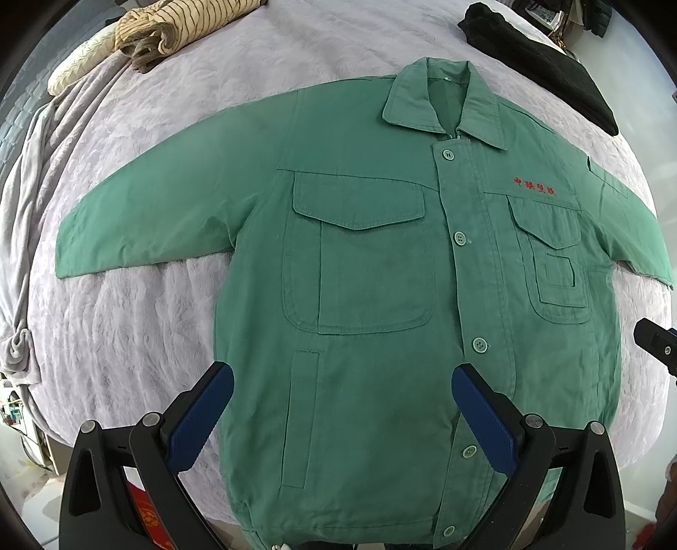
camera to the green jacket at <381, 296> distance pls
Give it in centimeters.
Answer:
22.3
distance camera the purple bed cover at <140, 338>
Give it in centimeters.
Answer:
22.1
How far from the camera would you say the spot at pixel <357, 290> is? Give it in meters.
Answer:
0.225
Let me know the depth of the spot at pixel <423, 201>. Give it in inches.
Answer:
9.6
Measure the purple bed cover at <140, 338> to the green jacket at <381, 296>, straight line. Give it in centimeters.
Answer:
25.7
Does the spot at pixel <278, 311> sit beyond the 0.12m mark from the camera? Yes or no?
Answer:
yes
